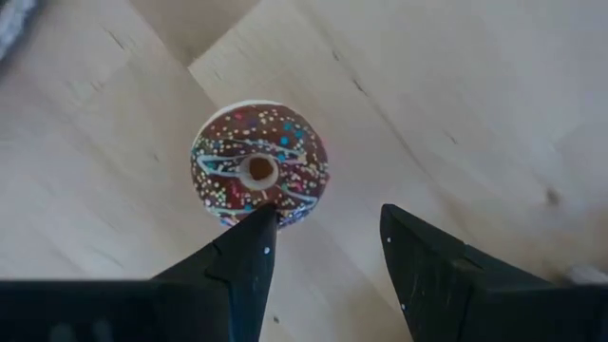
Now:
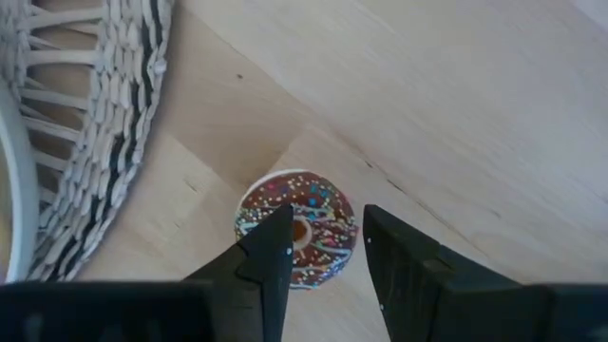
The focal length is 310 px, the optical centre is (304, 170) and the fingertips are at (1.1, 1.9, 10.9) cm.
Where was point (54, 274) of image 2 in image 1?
out of view
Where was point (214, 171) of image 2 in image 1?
[150, 26]
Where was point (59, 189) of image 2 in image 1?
out of view
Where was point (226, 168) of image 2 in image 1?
[165, 26]
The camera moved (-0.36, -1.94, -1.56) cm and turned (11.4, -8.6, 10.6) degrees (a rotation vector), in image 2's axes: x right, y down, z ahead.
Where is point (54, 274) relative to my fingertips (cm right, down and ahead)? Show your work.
Same point in image 1: out of view, so can't triangulate
Estimated depth ~ 14.2 cm
Right of the camera ~ -11.6 cm
Down from the camera ~ 4.8 cm
Offset = (right, down, depth) - fingertips = (-11.6, 4.8, 14.2) - (1.1, 1.9, 10.9) = (-12.7, 2.9, 3.3) cm
Would the fingertips close on that exact spot? no
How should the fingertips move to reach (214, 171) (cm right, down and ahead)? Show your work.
Same point in image 1: (150, 26)
Lens distortion: small
With the camera's turn undone = (150, 26) rotated by (-11.4, 8.6, -10.6) degrees = (196, 124)
Disparity in y = 124 - 171 = -47 px
Pixels from centre = 124 - 170 = -46 px
Depth = (focal length * move down - pixels from centre * move ahead) / disparity = (310 * (-1.94) - (-46) * (-1.56)) / (-47) = (-601.4 - 71.76) / (-47) = -673.16 / (-47) = 14.3 cm
Right of the camera = (x - centre x) * depth / focal length = (214 - 304) * 14.3 / 310 = -4.2 cm
Down from the camera = (y - centre y) * depth / focal length = (171 - 170) * 14.3 / 310 = 0.0 cm
Offset = (right, down, depth) - fingertips = (-4.2, 0.0, 14.3) - (1.1, 1.9, 10.9) = (-5.3, -1.9, 3.4) cm
Would the fingertips close on that exact spot? no
